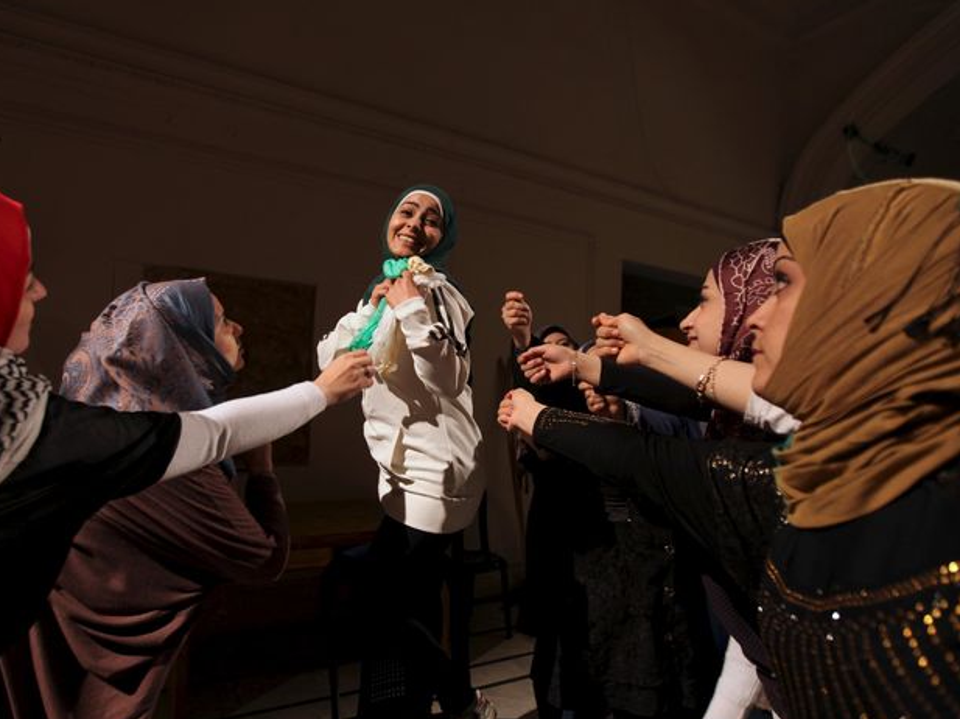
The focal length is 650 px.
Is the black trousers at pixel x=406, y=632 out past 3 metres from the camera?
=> no
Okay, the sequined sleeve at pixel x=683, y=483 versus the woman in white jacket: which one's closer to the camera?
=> the sequined sleeve
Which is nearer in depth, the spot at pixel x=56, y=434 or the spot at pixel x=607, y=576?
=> the spot at pixel x=56, y=434
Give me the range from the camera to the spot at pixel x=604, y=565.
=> 1.61 metres
